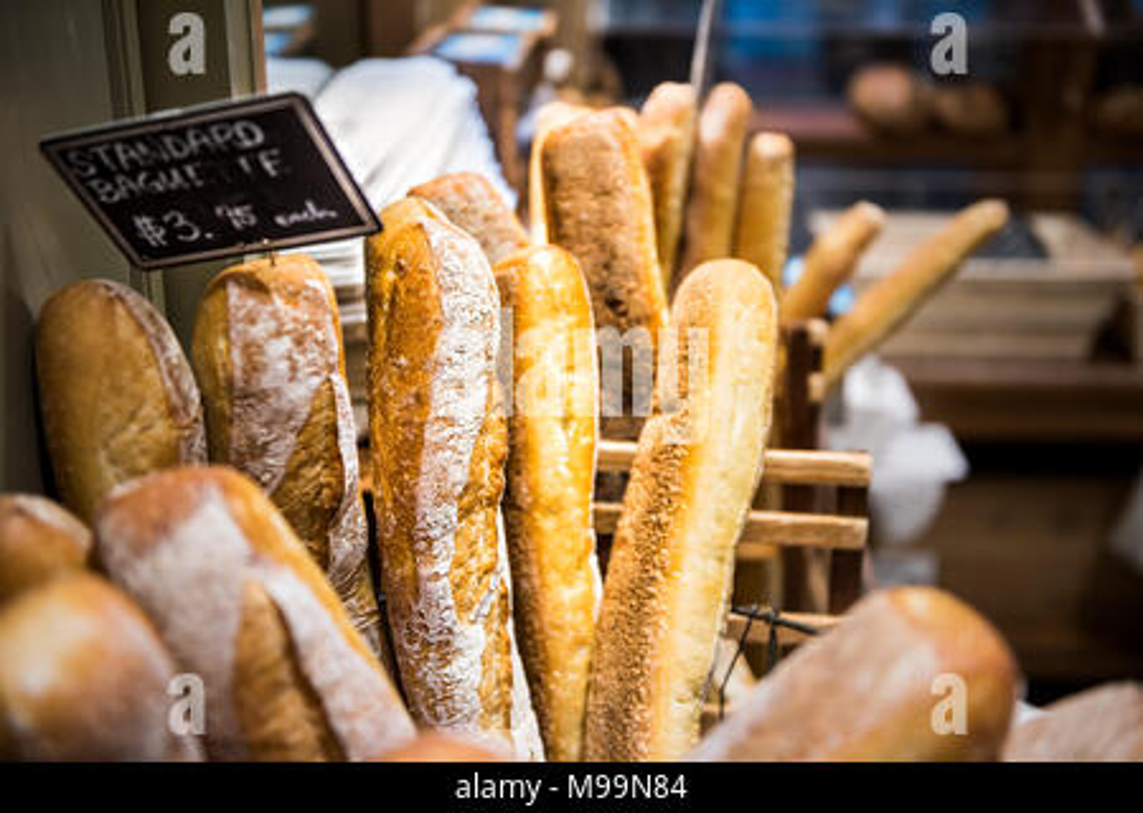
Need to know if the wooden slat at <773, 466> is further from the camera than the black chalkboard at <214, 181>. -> yes
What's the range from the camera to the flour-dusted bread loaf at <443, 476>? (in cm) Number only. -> 104.5
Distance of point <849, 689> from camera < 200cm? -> yes
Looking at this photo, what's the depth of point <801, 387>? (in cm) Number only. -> 160.5
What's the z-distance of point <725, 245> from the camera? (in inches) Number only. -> 56.2
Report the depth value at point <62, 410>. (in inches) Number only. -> 38.4
